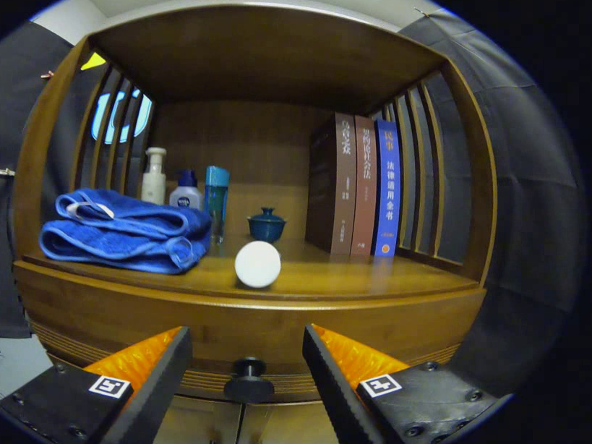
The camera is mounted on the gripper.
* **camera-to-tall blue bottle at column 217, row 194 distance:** 36.6 centimetres
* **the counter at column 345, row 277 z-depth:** 24.4 centimetres
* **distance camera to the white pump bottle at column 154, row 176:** 35.0 centimetres
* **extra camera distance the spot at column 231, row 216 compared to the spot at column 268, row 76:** 13.4 centimetres
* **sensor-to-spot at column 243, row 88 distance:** 42.7 centimetres
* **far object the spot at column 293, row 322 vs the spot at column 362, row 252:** The spot at column 362, row 252
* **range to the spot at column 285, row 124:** 52.0 centimetres
